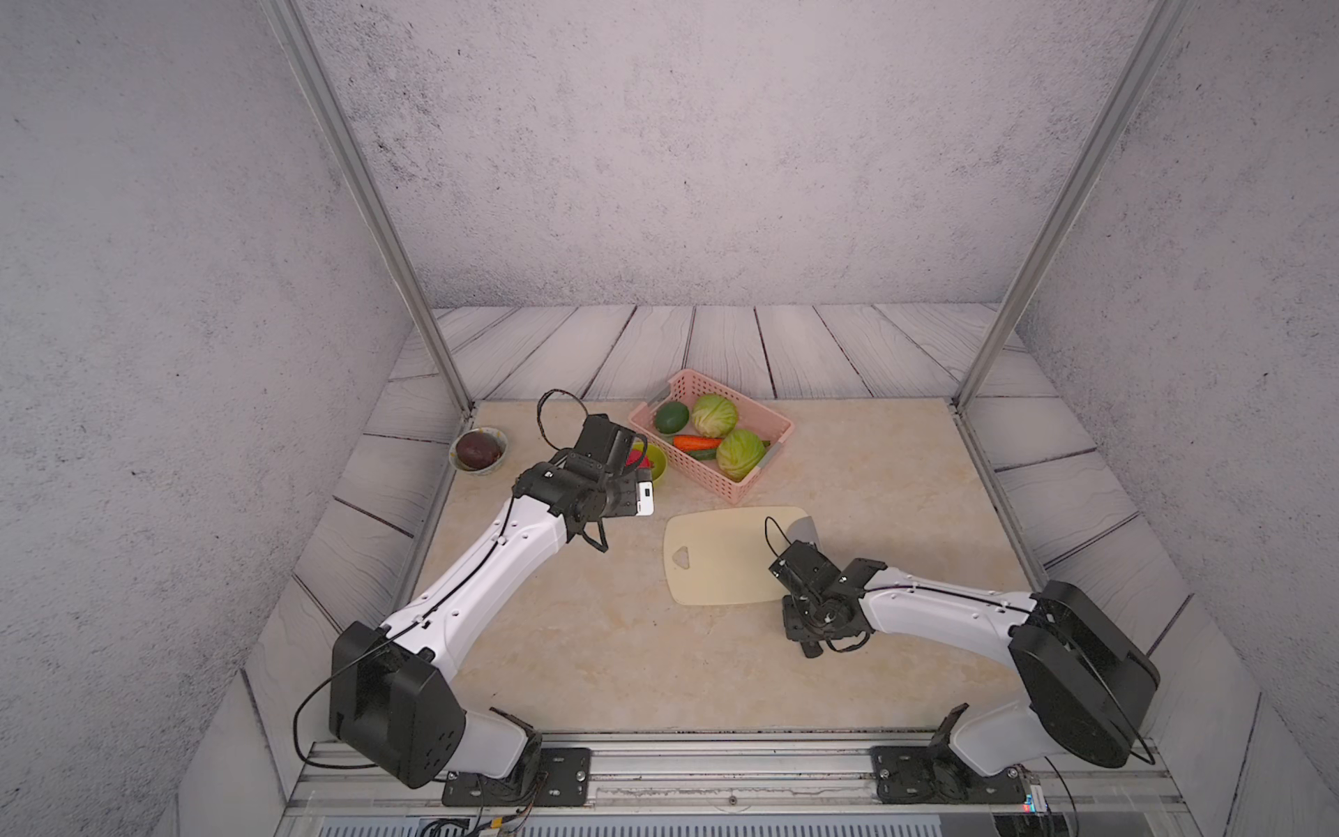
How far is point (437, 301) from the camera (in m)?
1.067
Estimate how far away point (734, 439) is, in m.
1.045
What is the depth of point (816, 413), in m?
1.224
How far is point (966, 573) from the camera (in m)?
0.958
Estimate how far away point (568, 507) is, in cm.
54.7
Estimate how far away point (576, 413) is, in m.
1.226
